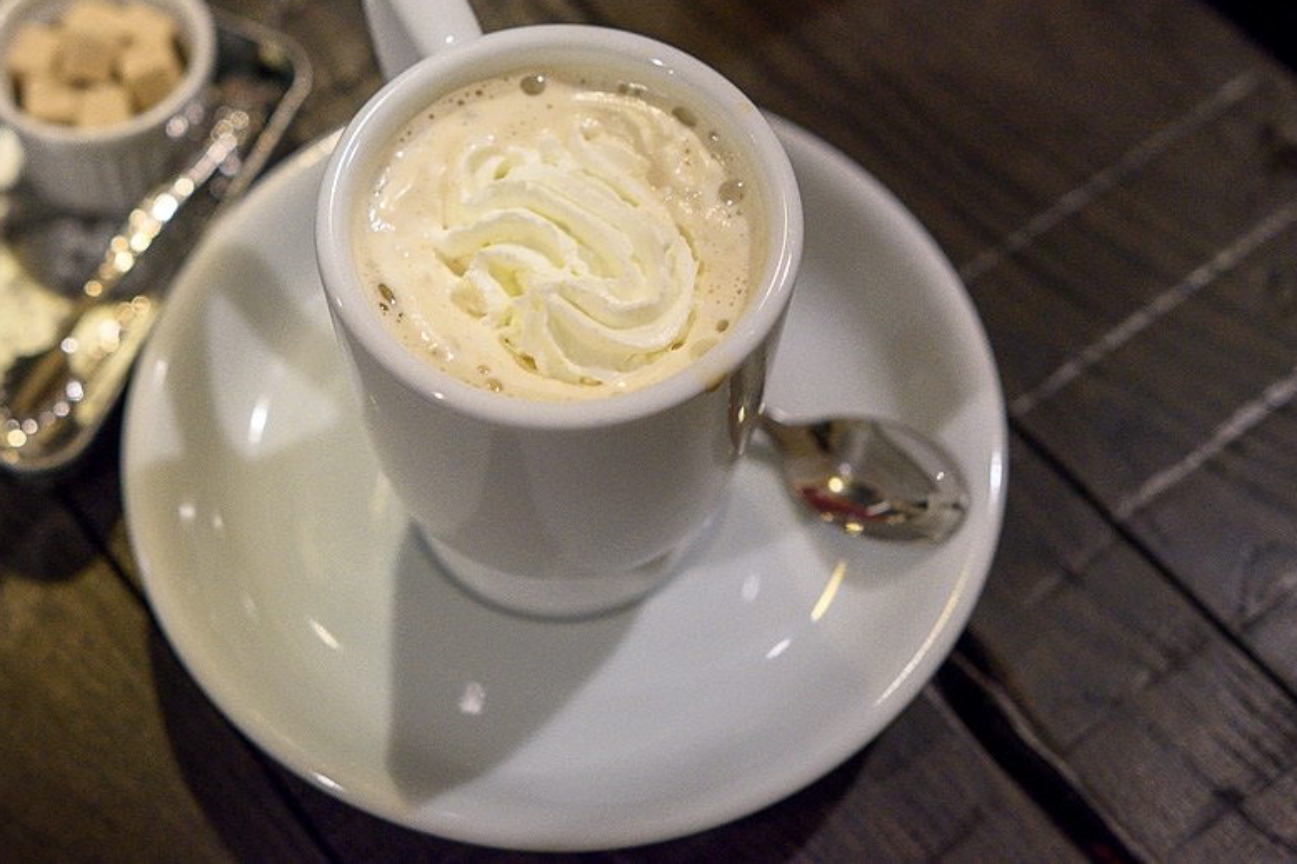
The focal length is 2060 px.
(1) distance camera the white ramekin at x=110, y=147
Reply in plain English.
Solution: Maybe 16.5 in.
(2) distance camera the white saucer at x=509, y=684
Reply in plain English.
Solution: Maybe 14.3 in.
(3) distance camera the white ceramic mug at x=527, y=452
Reply in plain English.
Solution: Maybe 12.6 in.
(4) distance camera the spot at x=899, y=354
Reply in plain English.
Solution: Maybe 15.3 in.
(5) distance camera the spot at x=1179, y=32
Reply in plain English.
Solution: Maybe 17.7 in.
